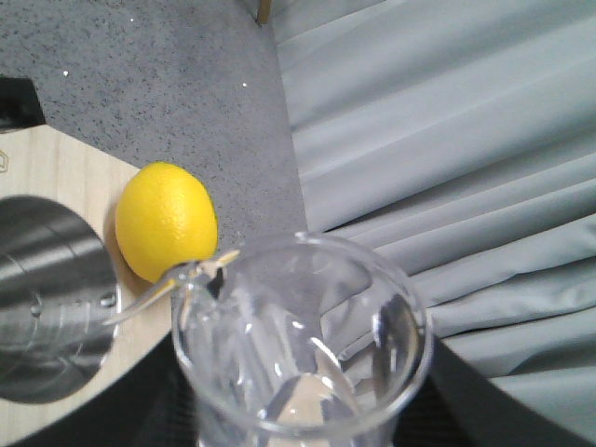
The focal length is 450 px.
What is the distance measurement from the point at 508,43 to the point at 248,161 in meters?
0.42

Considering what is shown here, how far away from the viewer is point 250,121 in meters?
0.63

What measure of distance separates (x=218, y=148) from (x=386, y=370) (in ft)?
1.47

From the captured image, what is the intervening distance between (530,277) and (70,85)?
0.51 m

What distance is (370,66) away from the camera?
727mm

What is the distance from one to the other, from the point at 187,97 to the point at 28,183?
259mm

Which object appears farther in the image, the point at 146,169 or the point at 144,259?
the point at 146,169

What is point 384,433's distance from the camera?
8.0 cm

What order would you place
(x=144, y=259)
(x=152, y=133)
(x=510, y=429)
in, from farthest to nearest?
1. (x=152, y=133)
2. (x=144, y=259)
3. (x=510, y=429)

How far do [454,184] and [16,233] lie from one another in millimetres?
593

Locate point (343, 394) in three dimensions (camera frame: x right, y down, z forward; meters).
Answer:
(0.010, 0.042, 0.106)

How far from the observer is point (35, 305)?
12.2cm

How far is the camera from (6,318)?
11.8cm

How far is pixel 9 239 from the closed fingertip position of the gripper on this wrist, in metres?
0.08

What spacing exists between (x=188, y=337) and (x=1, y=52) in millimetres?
303

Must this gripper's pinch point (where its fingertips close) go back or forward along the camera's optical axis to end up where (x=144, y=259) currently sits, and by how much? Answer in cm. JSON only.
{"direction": "forward", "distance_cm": 17.0}

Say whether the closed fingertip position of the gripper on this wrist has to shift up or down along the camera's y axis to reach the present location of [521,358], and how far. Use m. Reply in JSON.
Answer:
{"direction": "down", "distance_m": 0.128}

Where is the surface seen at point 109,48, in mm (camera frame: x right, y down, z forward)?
(-170, -146, 408)

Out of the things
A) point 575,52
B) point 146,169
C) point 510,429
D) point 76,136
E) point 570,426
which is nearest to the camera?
point 510,429

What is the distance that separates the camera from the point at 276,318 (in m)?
0.11

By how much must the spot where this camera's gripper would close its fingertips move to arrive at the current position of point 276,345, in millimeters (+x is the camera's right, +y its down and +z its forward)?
(-7, 1, -4)

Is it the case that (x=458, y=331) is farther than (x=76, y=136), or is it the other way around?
(x=458, y=331)

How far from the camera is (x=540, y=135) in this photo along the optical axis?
1.925 ft

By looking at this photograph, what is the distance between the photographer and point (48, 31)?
13.76 inches

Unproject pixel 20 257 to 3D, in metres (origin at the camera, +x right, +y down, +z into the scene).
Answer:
(-0.073, 0.011, 0.120)

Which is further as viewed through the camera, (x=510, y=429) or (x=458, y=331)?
(x=458, y=331)

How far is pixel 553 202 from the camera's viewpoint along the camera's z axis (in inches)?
20.84
